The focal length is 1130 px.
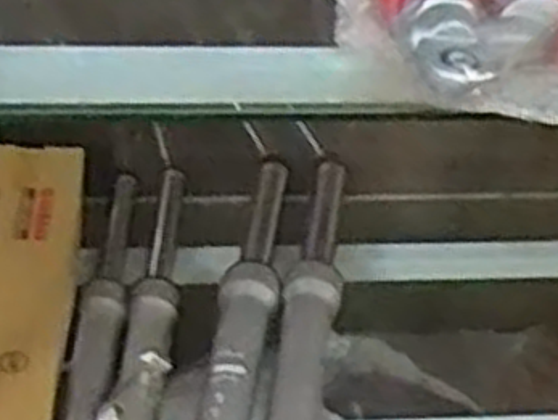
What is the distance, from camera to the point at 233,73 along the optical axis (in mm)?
688

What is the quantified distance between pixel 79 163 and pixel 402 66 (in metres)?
0.449

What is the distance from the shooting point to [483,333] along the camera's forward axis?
1.264 metres

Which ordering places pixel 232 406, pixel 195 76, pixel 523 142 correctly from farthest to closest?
pixel 523 142, pixel 232 406, pixel 195 76

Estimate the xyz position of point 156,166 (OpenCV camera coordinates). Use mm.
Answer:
(-118, -42, 1093)

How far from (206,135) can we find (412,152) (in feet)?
0.681

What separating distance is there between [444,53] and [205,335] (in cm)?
38.0

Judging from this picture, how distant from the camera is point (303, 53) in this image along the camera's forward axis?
0.697 metres

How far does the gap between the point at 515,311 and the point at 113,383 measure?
1.765 feet

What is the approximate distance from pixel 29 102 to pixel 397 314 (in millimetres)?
636

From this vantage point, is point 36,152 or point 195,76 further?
point 36,152

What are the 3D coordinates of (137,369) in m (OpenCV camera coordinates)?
(-0.112, 0.126, 0.895)

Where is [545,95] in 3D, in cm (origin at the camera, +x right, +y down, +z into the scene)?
(15.2, -6.5, 65.1)

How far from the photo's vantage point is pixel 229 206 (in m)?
1.138

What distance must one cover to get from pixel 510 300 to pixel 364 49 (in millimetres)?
624

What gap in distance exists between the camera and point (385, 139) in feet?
3.677

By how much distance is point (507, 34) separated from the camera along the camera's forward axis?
26.10 inches

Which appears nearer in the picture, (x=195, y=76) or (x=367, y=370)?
(x=195, y=76)

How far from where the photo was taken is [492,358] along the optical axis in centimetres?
128.5

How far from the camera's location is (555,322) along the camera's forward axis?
49.87 inches

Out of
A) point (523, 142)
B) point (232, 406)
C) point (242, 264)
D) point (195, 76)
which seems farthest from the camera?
point (523, 142)

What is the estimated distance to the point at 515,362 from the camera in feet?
4.235
